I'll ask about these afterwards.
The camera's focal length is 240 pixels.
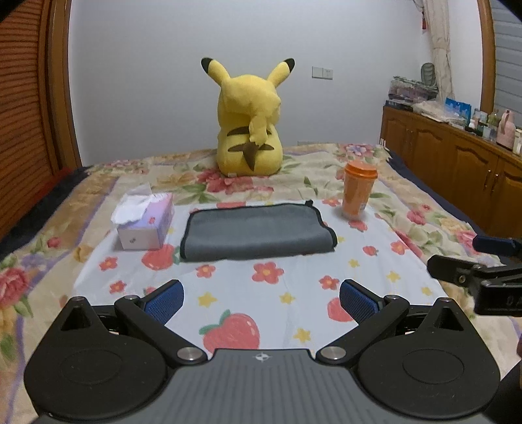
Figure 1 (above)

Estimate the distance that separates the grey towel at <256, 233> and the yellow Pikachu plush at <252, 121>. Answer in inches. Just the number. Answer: 16.4
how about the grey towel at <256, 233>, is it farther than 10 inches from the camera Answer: Yes
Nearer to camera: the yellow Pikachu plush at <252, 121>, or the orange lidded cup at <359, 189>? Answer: orange lidded cup
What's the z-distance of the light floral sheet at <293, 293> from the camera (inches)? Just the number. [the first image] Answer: 14.8
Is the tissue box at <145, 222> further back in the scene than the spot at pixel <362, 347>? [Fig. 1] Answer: Yes
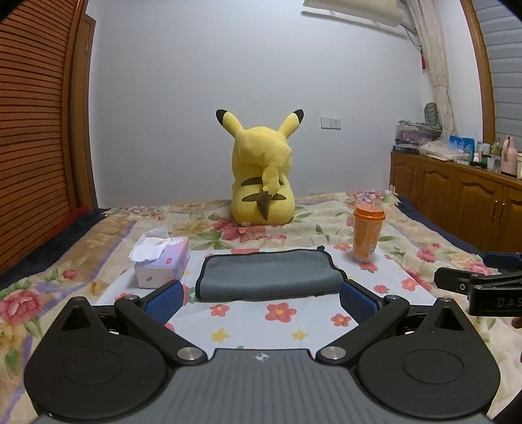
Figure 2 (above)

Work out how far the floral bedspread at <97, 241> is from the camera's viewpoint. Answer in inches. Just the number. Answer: 25.8
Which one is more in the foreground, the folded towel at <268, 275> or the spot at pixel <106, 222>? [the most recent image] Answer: folded towel at <268, 275>
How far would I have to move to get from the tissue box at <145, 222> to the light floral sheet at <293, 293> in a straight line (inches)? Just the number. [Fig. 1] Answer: 12.1
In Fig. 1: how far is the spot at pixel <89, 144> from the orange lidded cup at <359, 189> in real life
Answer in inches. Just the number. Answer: 78.3
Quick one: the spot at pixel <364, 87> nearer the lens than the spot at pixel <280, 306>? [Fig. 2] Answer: No
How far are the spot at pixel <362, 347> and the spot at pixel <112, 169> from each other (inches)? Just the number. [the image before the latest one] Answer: 41.6
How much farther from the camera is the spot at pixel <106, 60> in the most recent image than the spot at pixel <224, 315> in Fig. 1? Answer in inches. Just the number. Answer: 39.0
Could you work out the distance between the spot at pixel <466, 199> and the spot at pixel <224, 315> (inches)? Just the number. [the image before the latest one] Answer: 58.0
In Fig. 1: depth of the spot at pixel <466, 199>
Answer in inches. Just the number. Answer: 41.7
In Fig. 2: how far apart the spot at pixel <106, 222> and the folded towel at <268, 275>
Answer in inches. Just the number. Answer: 27.9
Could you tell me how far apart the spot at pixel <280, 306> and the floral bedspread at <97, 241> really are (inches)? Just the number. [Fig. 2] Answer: 24.6
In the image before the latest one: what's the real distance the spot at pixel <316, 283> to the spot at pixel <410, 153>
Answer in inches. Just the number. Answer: 64.8
